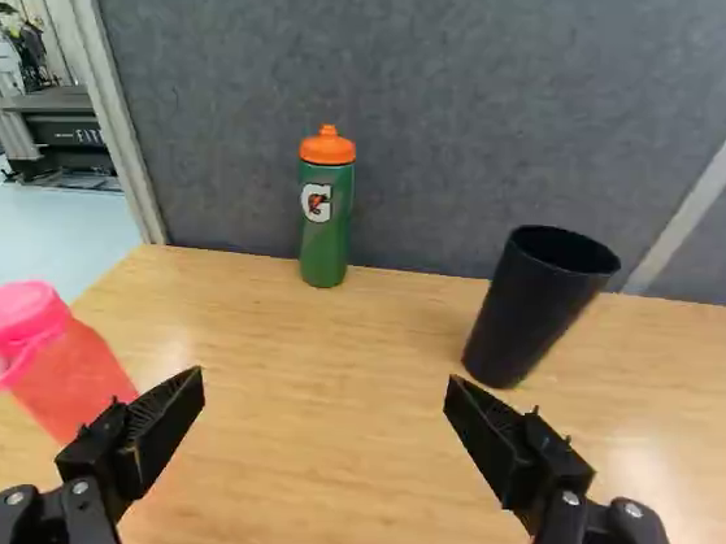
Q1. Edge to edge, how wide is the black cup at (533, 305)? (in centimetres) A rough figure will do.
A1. 9 cm

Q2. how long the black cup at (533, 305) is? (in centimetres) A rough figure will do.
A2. 18 cm

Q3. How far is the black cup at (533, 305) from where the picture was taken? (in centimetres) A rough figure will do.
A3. 28 cm

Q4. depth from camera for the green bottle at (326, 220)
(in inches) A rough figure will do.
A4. 16 in

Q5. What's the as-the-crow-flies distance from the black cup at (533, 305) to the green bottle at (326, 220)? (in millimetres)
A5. 259 mm

